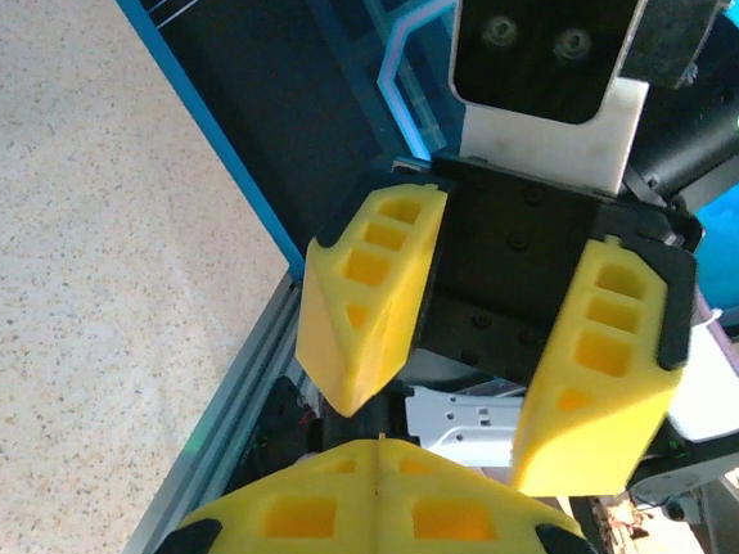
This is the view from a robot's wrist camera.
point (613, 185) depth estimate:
14.7 cm
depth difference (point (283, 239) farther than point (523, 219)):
53.7 cm
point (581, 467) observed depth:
9.6 cm
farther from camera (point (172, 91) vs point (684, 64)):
point (172, 91)
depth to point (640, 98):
13.0 cm
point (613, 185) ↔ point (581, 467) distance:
8.8 cm
